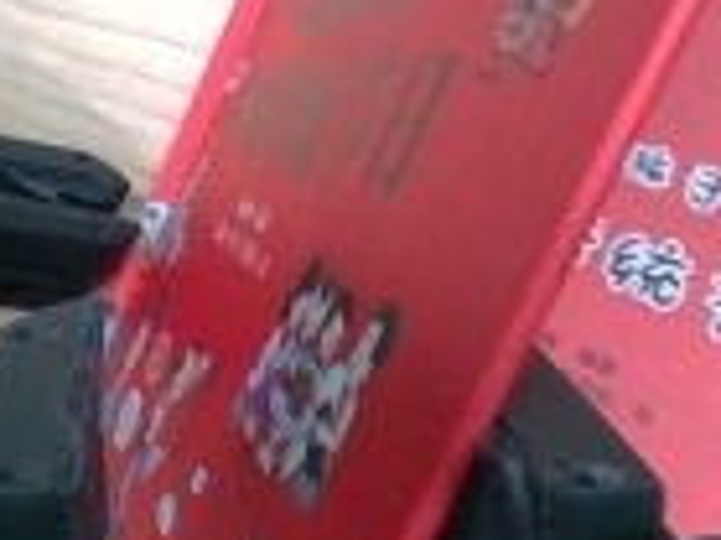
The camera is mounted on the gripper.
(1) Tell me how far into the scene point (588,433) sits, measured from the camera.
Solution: 3.2 inches.
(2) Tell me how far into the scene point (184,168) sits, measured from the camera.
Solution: 9.5 inches.
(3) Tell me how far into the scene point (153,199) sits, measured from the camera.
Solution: 9.5 inches.
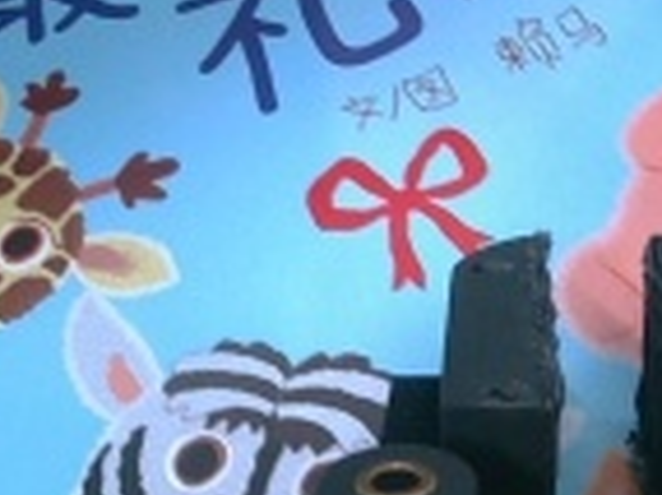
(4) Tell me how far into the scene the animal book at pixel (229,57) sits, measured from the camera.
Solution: 5.9 inches.
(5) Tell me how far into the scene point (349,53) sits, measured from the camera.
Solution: 5.7 inches.
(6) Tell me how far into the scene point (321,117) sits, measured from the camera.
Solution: 5.5 inches.
